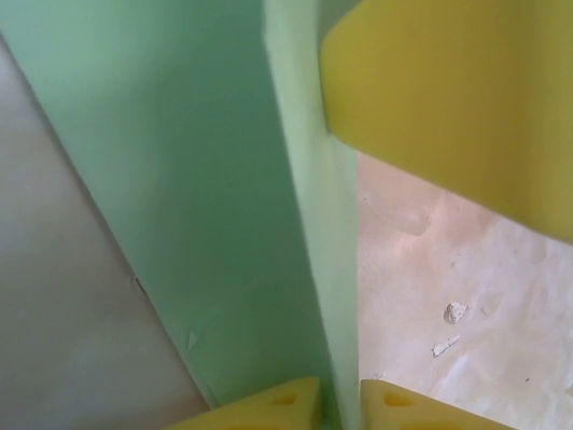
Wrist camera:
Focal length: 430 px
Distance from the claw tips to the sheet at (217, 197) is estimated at 5 cm.
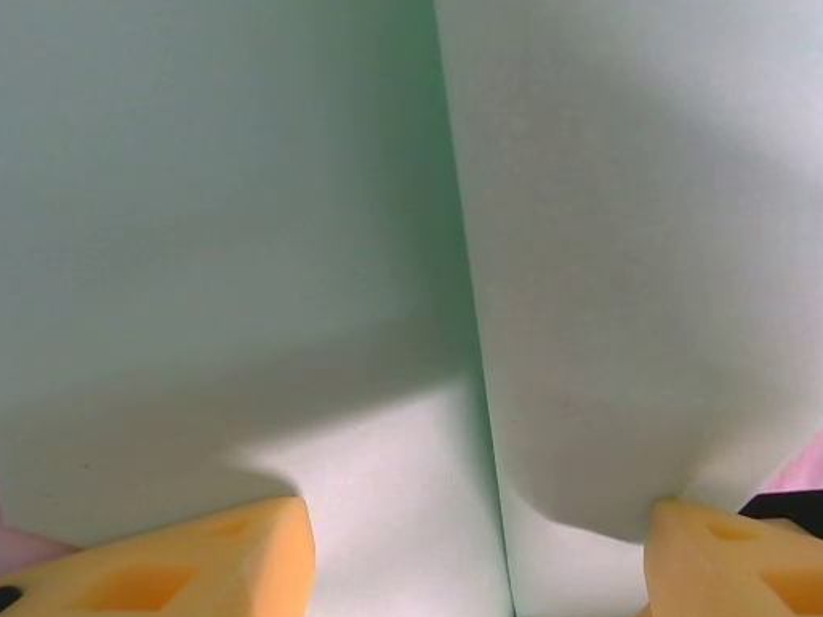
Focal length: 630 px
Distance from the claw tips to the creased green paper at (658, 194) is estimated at 5 cm.
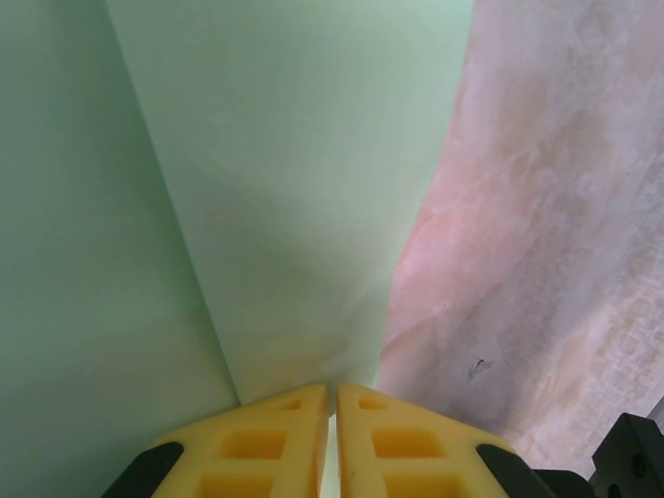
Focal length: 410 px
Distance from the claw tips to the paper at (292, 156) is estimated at 6 cm.
